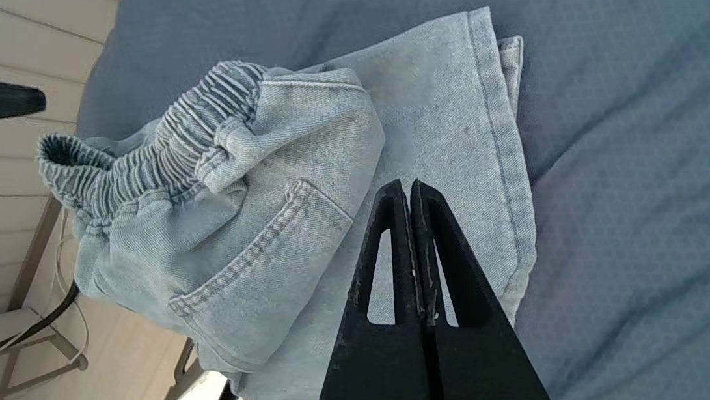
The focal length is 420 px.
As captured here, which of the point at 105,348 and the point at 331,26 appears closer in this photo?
the point at 331,26

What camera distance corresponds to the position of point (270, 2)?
339 mm

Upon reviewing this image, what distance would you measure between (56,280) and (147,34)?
127.3 cm

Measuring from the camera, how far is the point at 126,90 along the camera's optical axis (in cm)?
41.4

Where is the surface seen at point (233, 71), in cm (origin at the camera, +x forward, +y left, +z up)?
(25.0, 7.3, 7.7)

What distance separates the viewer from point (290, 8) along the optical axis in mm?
331

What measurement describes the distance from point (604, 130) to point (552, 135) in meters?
0.031

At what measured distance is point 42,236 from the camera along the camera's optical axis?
1365 millimetres

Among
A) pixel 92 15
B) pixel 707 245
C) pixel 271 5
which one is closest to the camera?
pixel 707 245

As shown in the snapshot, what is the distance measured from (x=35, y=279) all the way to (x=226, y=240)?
4.830 feet

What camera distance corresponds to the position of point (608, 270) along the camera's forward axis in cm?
25.2

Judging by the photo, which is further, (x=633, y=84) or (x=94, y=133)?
(x=94, y=133)

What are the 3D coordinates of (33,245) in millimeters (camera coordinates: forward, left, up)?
(1353, 1029, -147)

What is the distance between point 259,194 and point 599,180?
0.707 feet

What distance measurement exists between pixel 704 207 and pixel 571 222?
0.241ft

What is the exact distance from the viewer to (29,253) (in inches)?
53.37

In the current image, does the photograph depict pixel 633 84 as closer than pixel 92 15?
Yes

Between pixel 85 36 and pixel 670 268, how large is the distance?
134.9 cm

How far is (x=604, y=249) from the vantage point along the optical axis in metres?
0.253

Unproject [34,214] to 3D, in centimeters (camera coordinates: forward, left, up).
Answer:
(131.7, 99.8, -4.4)

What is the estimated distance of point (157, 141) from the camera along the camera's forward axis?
0.261 metres

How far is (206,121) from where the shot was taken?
25.0 cm

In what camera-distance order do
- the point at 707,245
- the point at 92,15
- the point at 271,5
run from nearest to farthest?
the point at 707,245, the point at 271,5, the point at 92,15
